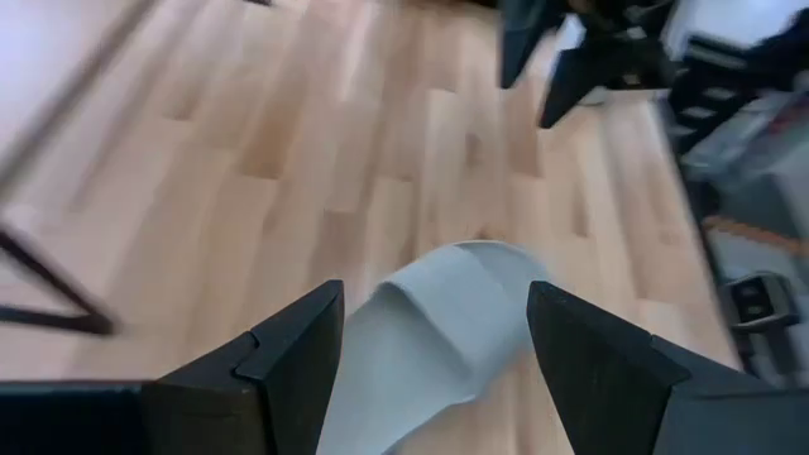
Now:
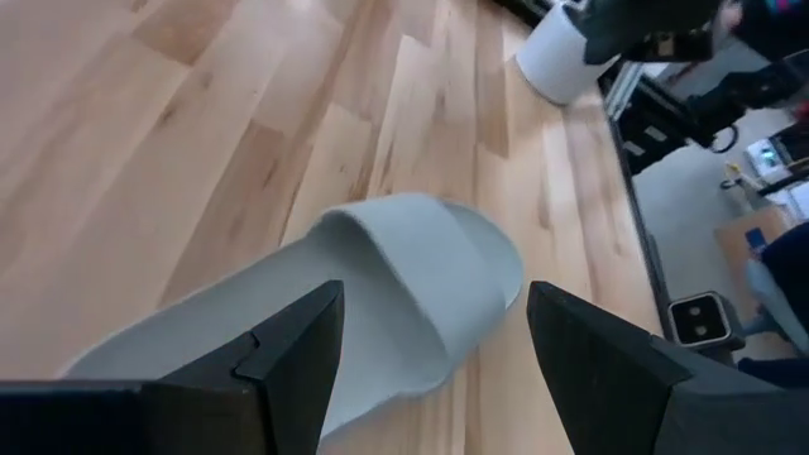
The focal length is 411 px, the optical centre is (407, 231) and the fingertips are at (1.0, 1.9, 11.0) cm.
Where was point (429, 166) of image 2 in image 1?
[467, 207]
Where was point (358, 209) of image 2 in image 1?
[400, 276]
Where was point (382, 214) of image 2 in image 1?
[418, 275]
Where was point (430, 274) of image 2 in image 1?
[458, 316]
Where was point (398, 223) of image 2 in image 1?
[431, 279]
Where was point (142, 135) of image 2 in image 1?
[256, 245]
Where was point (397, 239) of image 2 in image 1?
[431, 293]
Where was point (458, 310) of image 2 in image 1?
[483, 339]
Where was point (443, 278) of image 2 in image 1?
[469, 317]
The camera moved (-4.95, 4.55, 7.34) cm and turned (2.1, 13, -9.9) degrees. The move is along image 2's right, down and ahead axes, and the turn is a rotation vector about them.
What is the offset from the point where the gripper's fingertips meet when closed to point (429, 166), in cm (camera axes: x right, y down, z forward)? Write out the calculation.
Match in image 1: (467, 207)
Lens distortion: small
With the camera's turn undone = (467, 207) rotated by (-2.1, -13, 9.9) degrees = (376, 225)
Shift in y = 225 - 166 = 59 px
Pixels from centre = 225 - 231 = -6 px
Depth = (focal length · move down - pixels from centre · move ahead) / shift = (411 · 4.55 - (-6) · 7.34) / 59 = (1870.05 - (-44.04)) / 59 = 1914.09 / 59 = 32.4 cm
Right of the camera = (x - centre x) · depth / focal length = (429 - 407) · 32.4 / 411 = 1.7 cm
Down from the camera = (y - centre y) · depth / focal length = (166 - 231) · 32.4 / 411 = -5.1 cm
Offset = (right, down, depth) - fingertips = (1.7, -5.1, 32.4) - (1.0, 1.9, 11.0) = (0.7, -7.0, 21.4) cm
Between the fingers? no
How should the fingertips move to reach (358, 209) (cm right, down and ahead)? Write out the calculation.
Match in image 1: (400, 276)
Lens distortion: small
With the camera's turn undone = (400, 276) rotated by (-2.1, -13, 9.9) degrees = (296, 283)
Shift in y = 283 - 209 = 74 px
Pixels from centre = 283 - 231 = 52 px
Depth = (focal length · move down - pixels from centre · move ahead) / shift = (411 · 4.55 - 52 · 7.34) / 74 = (1870.05 - 381.68) / 74 = 1488.37 / 74 = 20.1 cm
Right of the camera = (x - centre x) · depth / focal length = (358 - 407) · 20.1 / 411 = -2.4 cm
Down from the camera = (y - centre y) · depth / focal length = (209 - 231) · 20.1 / 411 = -1.1 cm
Offset = (right, down, depth) - fingertips = (-2.4, -1.1, 20.1) - (1.0, 1.9, 11.0) = (-3.4, -3.0, 9.1) cm
Between the fingers? no
